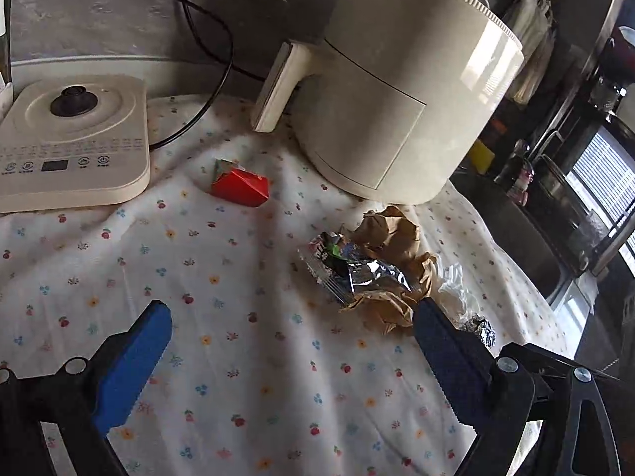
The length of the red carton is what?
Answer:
51 millimeters
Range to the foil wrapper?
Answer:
217 millimeters
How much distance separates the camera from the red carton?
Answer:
257 millimeters
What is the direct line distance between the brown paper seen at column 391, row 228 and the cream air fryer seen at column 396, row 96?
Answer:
123 millimeters
